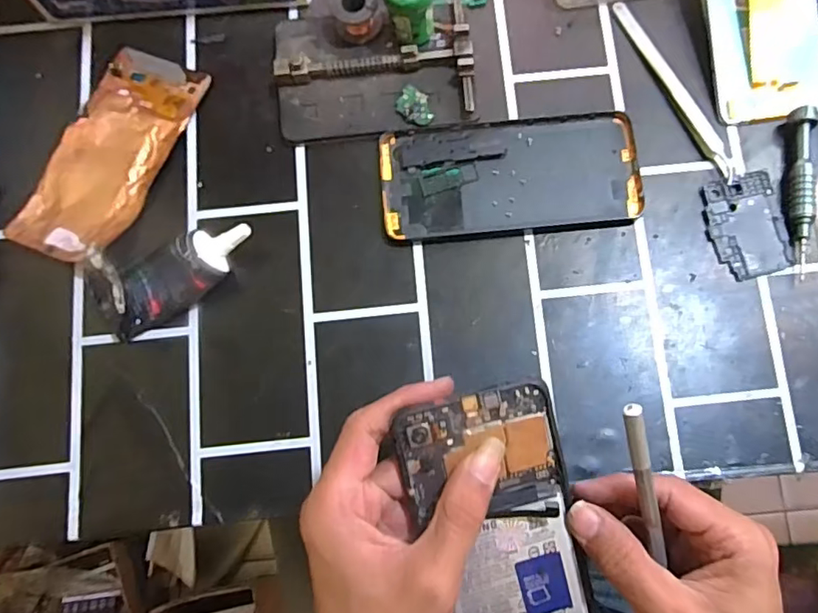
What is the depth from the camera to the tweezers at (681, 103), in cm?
35.6
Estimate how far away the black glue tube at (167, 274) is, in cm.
32.9
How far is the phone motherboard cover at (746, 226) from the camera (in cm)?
34.7
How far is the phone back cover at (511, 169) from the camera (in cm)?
35.2
